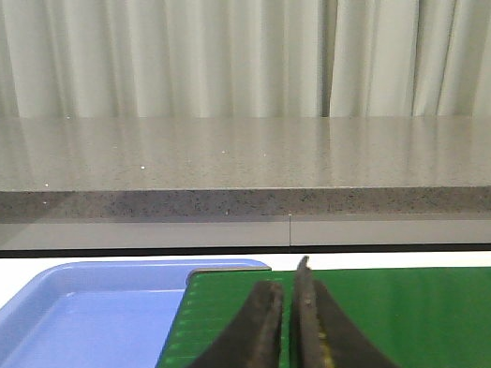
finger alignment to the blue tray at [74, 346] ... left by 19.9 centimetres, then down by 20.7 centimetres
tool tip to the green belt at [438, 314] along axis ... 21.5 centimetres
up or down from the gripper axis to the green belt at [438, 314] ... down
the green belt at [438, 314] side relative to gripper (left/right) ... right
